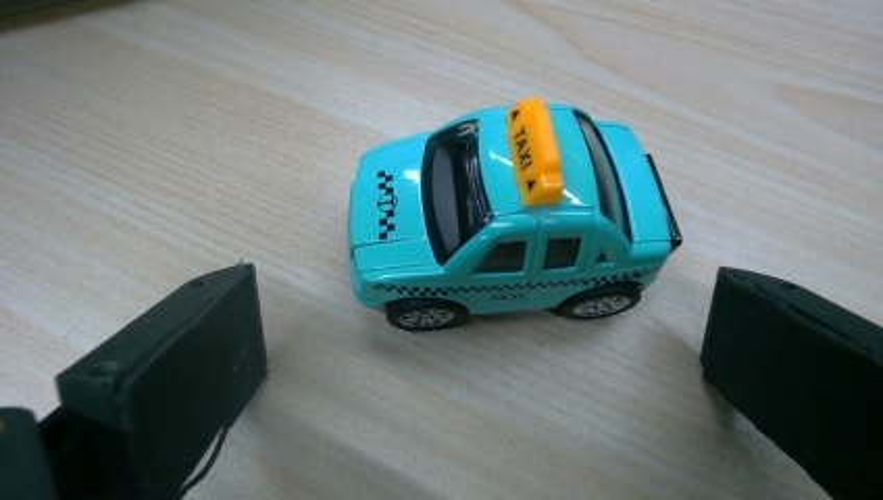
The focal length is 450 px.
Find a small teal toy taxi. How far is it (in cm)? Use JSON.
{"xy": [511, 213], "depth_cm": 7.7}
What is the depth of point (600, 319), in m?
0.101
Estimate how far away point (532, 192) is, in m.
0.075
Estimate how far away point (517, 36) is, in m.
0.145
